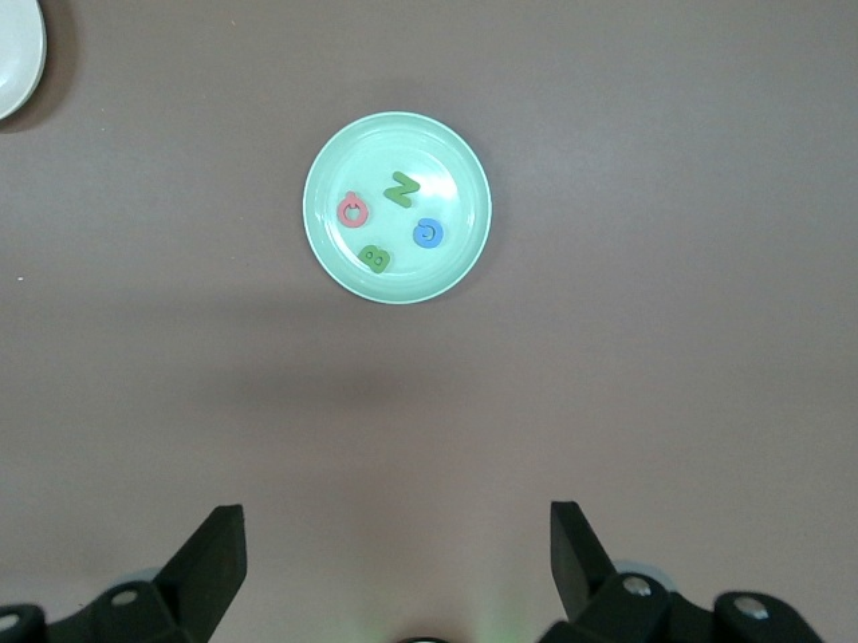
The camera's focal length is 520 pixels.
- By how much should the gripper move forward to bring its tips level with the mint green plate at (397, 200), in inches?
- 16.5 in.
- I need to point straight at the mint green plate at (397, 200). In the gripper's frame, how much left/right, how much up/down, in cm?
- 2.3 cm to the left, 14.6 cm up.
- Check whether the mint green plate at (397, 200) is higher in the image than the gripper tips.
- Yes.
